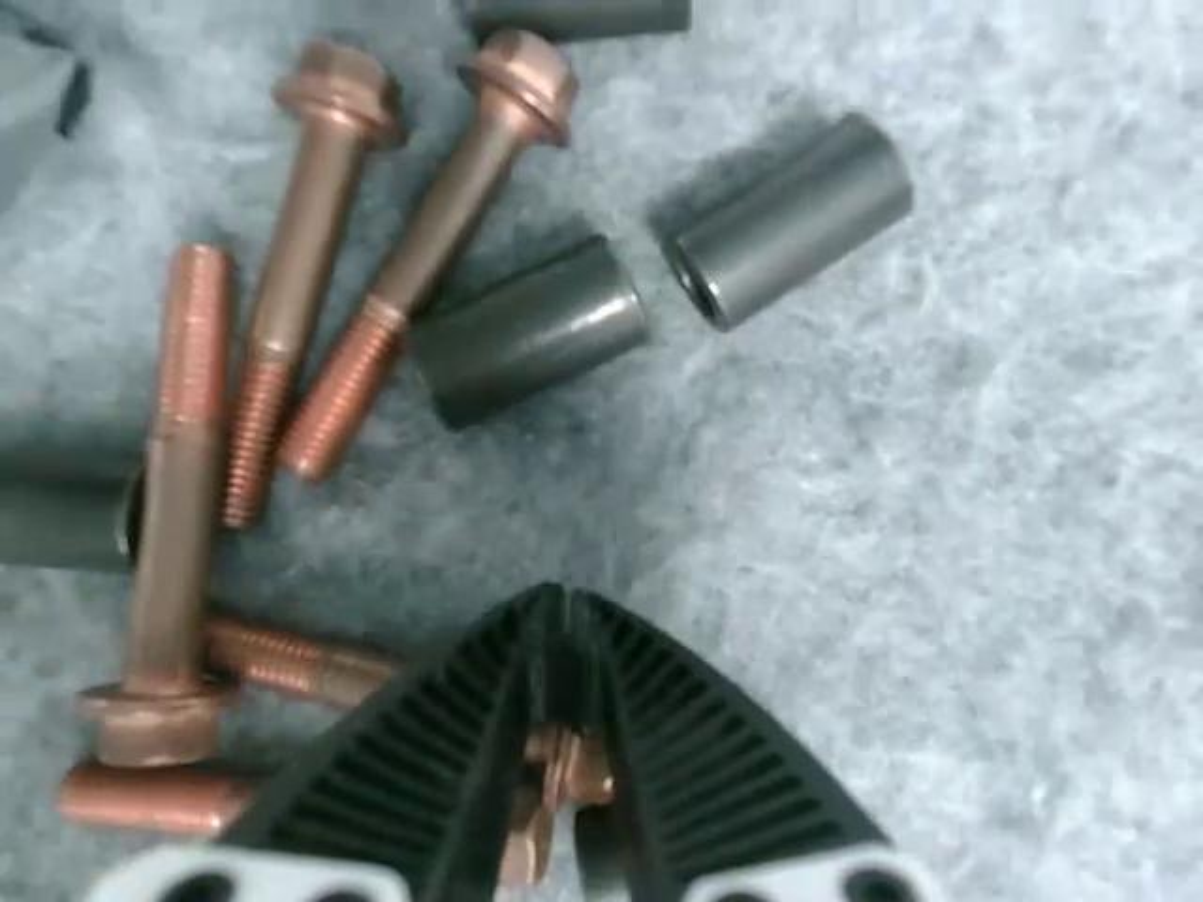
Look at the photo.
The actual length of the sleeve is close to 0.03 m.
